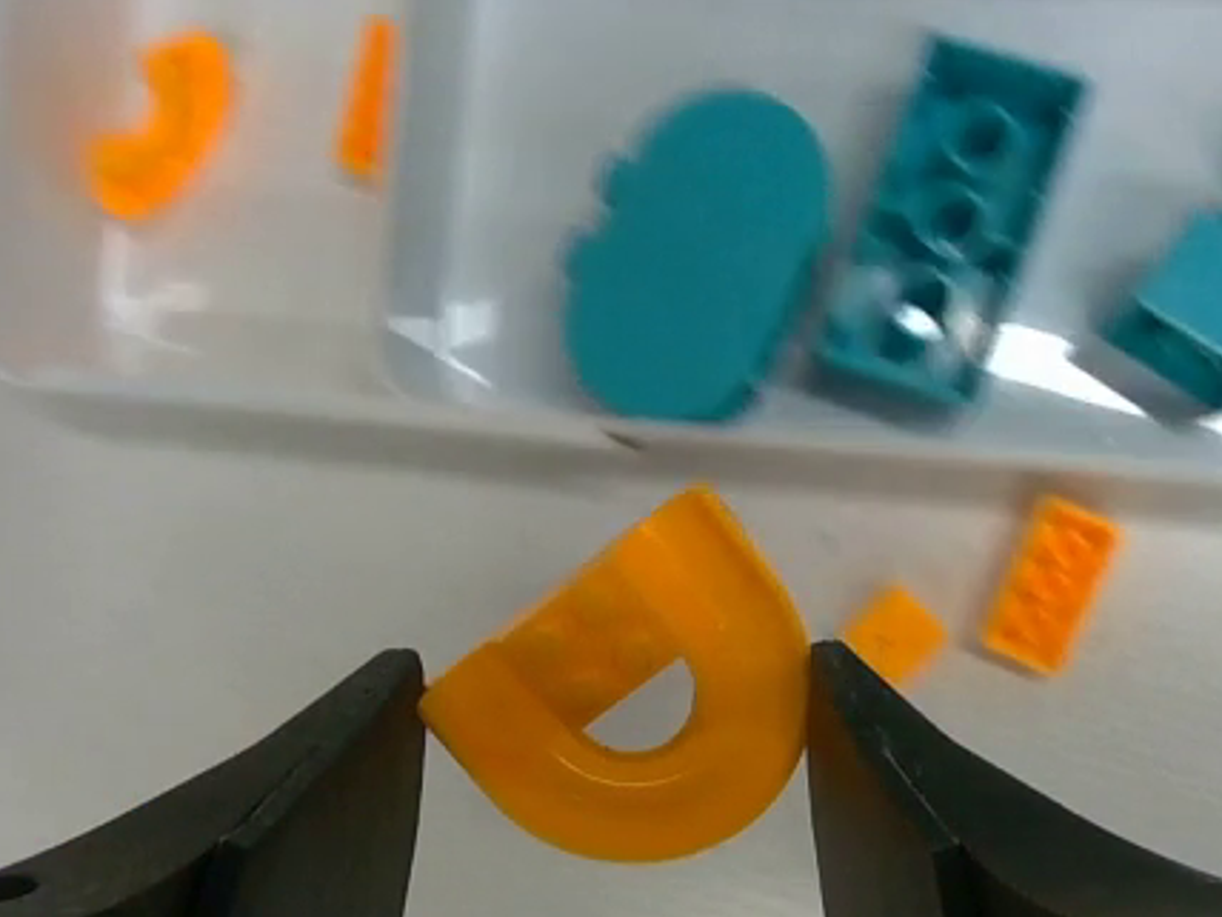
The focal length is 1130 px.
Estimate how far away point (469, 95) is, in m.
0.246
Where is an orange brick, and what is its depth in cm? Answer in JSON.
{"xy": [1066, 547], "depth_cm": 22.4}
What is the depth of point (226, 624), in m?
0.259
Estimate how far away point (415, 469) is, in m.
0.252
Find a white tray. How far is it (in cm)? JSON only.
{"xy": [578, 1], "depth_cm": 24.2}
